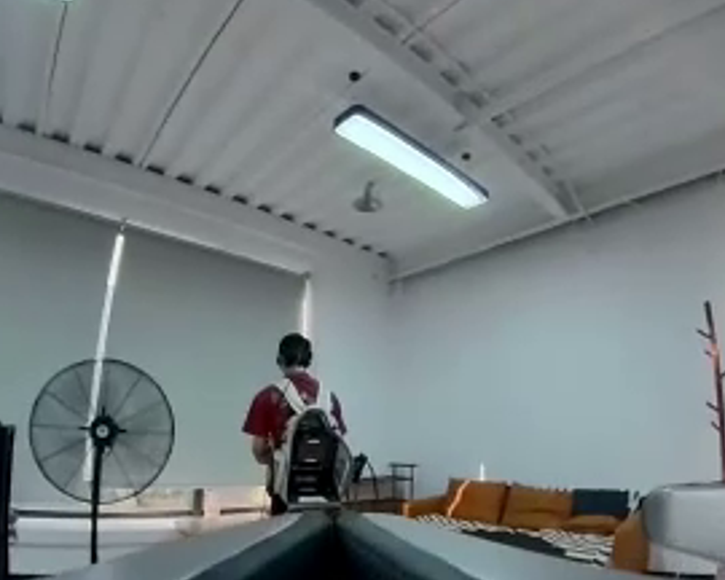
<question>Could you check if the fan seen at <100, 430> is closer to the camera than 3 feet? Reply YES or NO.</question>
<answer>NO</answer>
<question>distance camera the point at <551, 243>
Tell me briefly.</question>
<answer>10.8 feet, roughly.</answer>
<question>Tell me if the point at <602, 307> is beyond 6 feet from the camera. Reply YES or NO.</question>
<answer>YES</answer>
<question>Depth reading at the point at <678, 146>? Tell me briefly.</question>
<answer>Roughly 8.0 feet.</answer>
